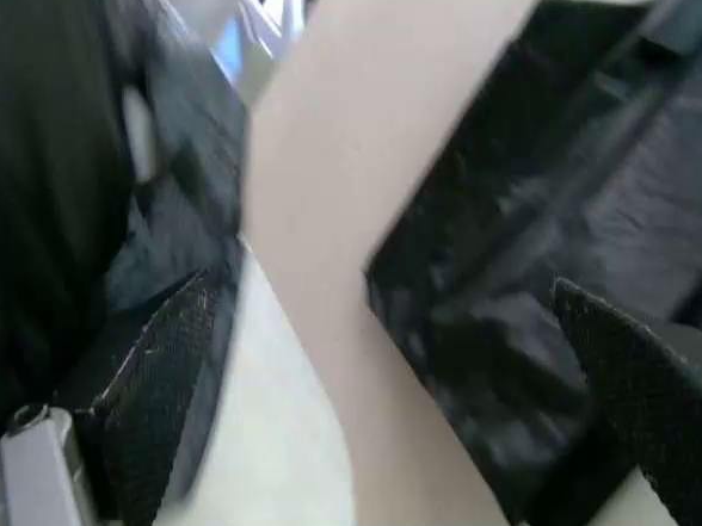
> How much distance lies between point (630, 80) and point (476, 164), point to point (millimeters)? Roughly is fine.
around 146 millimetres
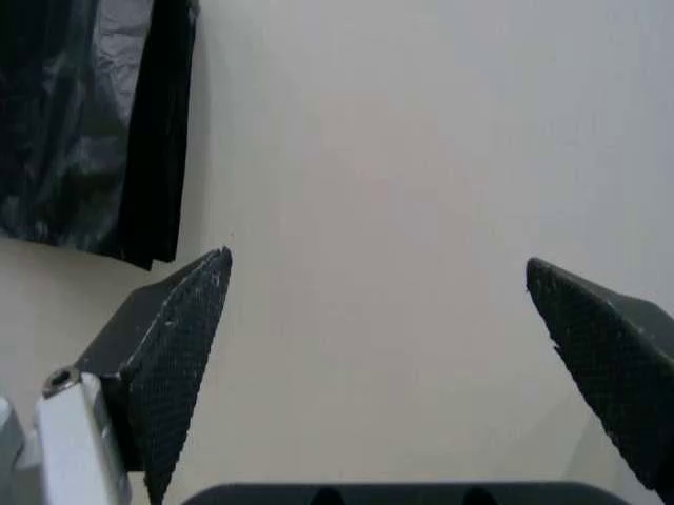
> How much distance lies between point (237, 458) and point (477, 318), point to point (millimeters)? Roughly is fine.
around 420 millimetres
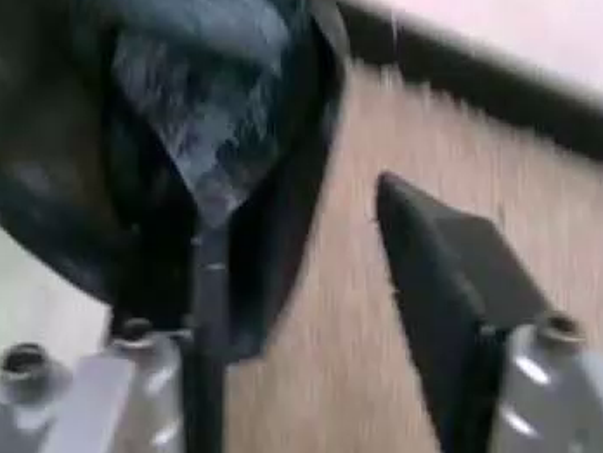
> How much distance lies between point (529, 144) and point (560, 84), point to point (millimeters)? Roughly is fine.
around 55 millimetres
